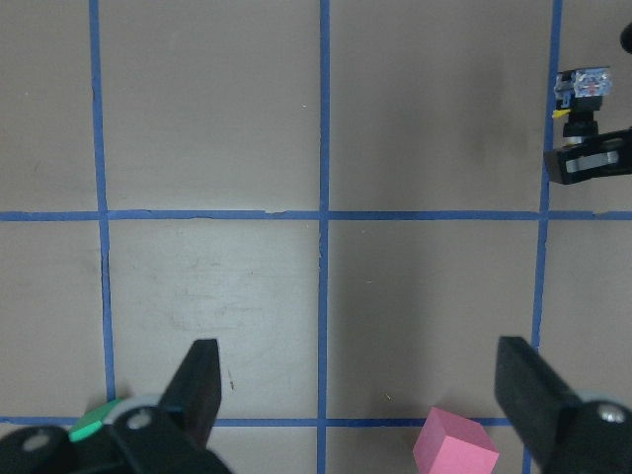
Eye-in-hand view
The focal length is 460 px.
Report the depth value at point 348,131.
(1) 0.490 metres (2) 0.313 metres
1
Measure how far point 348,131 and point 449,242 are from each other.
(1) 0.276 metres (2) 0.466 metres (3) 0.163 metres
3
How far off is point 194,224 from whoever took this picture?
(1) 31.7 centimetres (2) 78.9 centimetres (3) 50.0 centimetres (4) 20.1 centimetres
3
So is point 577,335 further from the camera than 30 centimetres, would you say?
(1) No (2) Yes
2
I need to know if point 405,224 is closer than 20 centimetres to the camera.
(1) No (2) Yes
1
